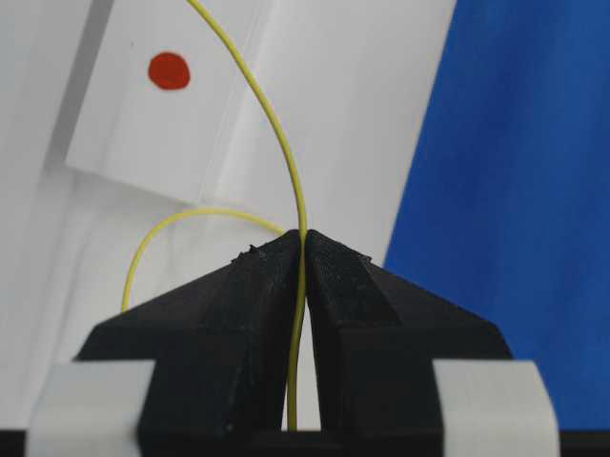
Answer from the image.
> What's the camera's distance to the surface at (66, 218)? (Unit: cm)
The surface at (66, 218) sits about 25.6 centimetres away.
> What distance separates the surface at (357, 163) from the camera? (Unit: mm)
About 275 millimetres from the camera.
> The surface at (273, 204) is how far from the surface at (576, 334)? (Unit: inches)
About 6.3 inches.
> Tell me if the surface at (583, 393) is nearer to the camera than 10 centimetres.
no
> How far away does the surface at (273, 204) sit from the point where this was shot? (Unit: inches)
I'd say 10.6 inches.
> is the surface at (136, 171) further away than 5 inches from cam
yes
